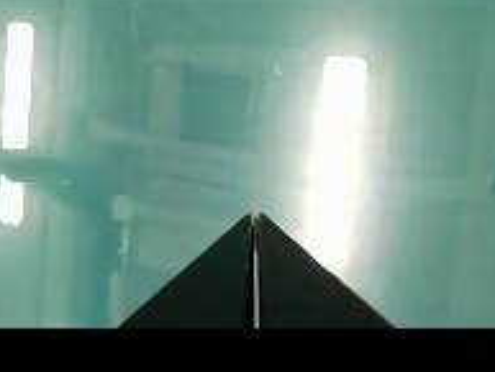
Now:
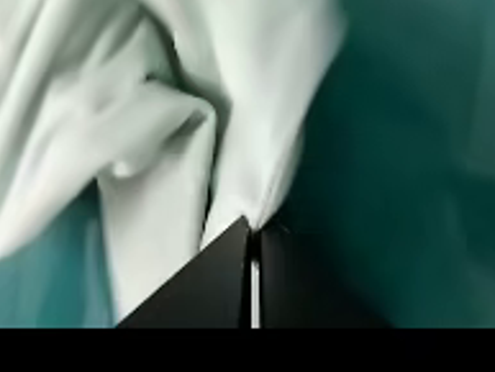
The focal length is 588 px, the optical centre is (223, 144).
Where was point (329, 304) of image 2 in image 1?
on the gripper
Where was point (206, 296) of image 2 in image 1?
on the gripper
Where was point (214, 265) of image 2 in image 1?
on the gripper
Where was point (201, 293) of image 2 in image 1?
on the gripper
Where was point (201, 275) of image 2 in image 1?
on the gripper
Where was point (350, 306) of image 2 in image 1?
on the gripper
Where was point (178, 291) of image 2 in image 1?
on the gripper
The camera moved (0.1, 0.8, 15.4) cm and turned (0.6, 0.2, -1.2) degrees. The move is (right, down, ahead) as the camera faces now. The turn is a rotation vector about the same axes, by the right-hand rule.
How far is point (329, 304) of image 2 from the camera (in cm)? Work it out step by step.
In image 1: it moves with the camera, so can't triangulate
Depth by eye ≈ 11.4 cm
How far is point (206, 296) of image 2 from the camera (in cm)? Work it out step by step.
In image 1: it moves with the camera, so can't triangulate
Depth by eye ≈ 11.6 cm
